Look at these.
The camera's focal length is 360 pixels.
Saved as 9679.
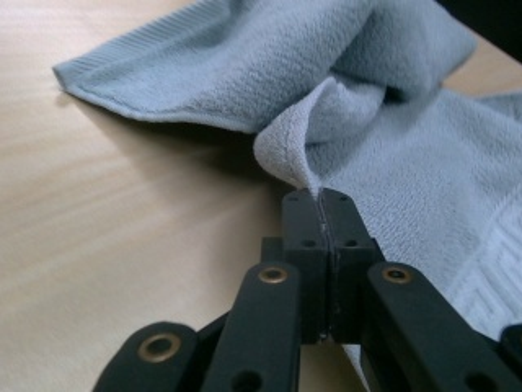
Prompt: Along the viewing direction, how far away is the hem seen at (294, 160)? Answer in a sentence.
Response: In camera coordinates, the hem seen at (294, 160) has a depth of 12.3 cm.

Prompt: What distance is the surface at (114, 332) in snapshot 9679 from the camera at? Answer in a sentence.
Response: Relative to the camera, the surface at (114, 332) in snapshot 9679 sits at a depth of 13.2 cm.

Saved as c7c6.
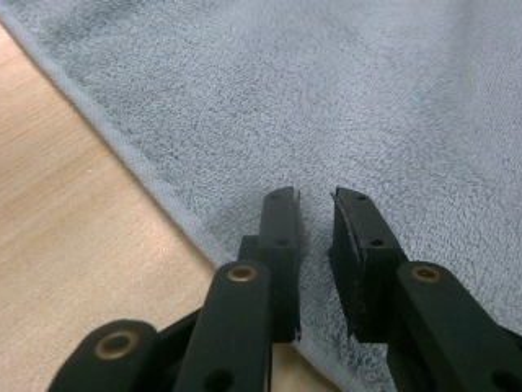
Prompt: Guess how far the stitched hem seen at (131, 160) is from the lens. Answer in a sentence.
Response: From the viewpoint of this photo, the stitched hem seen at (131, 160) is 11.9 cm away.

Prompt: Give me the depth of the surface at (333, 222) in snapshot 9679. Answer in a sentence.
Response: The range from the camera to the surface at (333, 222) in snapshot 9679 is 9.0 cm.

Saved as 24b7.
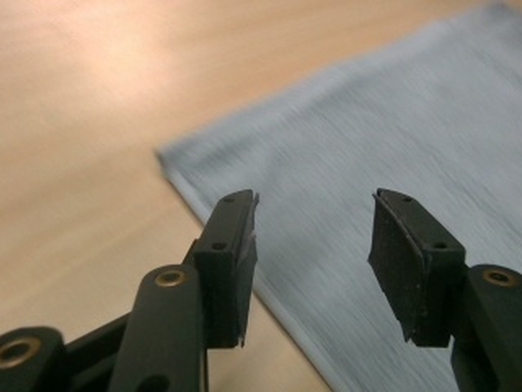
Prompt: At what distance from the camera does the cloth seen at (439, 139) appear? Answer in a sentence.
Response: The cloth seen at (439, 139) lies at roughly 19.6 cm from the camera.

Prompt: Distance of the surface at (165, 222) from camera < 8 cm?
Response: no

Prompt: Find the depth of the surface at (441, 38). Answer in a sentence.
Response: The surface at (441, 38) sits 26.4 cm from the camera.

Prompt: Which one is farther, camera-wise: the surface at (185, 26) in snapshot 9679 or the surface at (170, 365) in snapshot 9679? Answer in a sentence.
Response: Of the two, the surface at (185, 26) in snapshot 9679 and the surface at (170, 365) in snapshot 9679, the farther is the surface at (185, 26) in snapshot 9679.

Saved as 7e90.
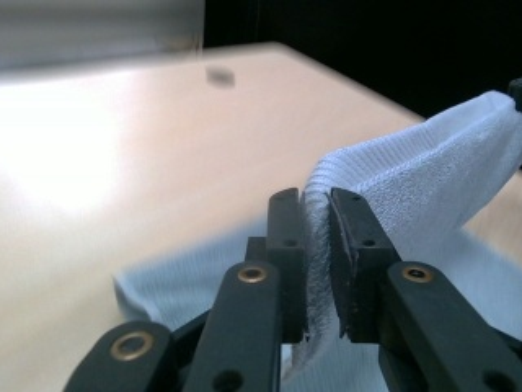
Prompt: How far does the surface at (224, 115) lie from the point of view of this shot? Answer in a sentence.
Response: Measured from the camera, the surface at (224, 115) is 50.0 cm away.

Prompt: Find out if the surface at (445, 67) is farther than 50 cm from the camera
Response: yes

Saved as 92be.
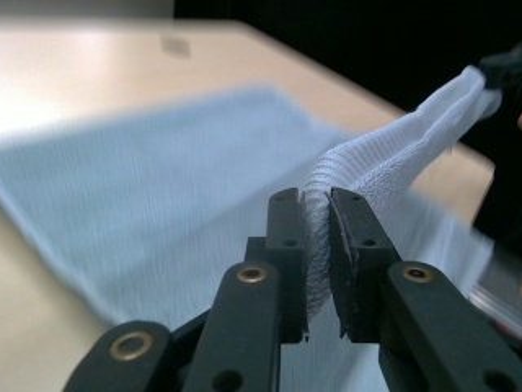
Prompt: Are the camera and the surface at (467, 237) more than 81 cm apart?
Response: no

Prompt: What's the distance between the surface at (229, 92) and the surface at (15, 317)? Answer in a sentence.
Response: As the crow flies, the surface at (229, 92) to the surface at (15, 317) is 38.7 cm.

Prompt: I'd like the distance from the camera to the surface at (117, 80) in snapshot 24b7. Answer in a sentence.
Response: As far as I can tell, the surface at (117, 80) in snapshot 24b7 is 18.9 cm from the camera.

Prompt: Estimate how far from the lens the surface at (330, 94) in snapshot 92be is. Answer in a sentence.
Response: Measured from the camera, the surface at (330, 94) in snapshot 92be is 63.3 cm away.

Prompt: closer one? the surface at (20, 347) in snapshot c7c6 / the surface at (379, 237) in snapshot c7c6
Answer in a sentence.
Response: Comparing the surface at (20, 347) in snapshot c7c6 with the surface at (379, 237) in snapshot c7c6, the nearer to the camera is the surface at (379, 237) in snapshot c7c6.

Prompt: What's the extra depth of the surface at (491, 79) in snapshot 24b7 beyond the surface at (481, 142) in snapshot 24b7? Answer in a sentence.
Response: With the surface at (481, 142) in snapshot 24b7 set to zero depth, the surface at (491, 79) in snapshot 24b7 sits at 3.9 cm.

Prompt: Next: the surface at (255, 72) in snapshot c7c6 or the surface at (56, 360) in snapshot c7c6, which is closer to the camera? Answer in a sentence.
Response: Between the surface at (255, 72) in snapshot c7c6 and the surface at (56, 360) in snapshot c7c6, the one that comes first in depth is the surface at (56, 360) in snapshot c7c6.

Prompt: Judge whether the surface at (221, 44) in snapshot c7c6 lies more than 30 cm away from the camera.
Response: no

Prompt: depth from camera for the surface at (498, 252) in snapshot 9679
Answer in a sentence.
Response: From where the picture was taken, the surface at (498, 252) in snapshot 9679 is about 18.6 cm away.

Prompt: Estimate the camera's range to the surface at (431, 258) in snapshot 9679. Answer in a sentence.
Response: From the lens, the surface at (431, 258) in snapshot 9679 is about 17.1 cm away.

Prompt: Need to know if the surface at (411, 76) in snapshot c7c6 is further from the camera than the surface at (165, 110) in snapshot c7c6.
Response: yes

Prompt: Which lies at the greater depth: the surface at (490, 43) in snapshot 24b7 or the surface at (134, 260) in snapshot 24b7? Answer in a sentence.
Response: Between the surface at (490, 43) in snapshot 24b7 and the surface at (134, 260) in snapshot 24b7, the one lying at greater depth is the surface at (490, 43) in snapshot 24b7.

